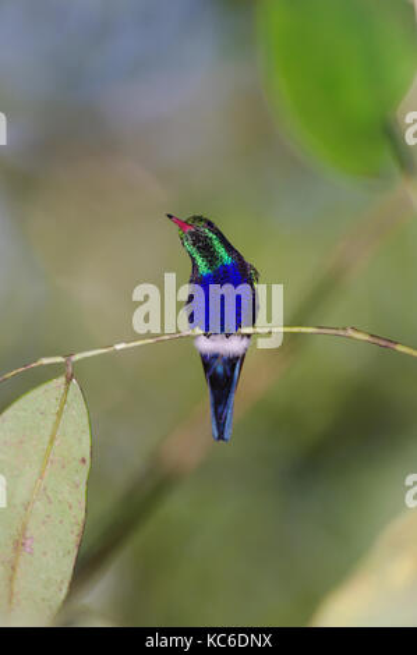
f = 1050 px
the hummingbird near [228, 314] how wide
2.2 centimetres
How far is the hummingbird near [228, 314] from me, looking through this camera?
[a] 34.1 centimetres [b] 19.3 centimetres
a
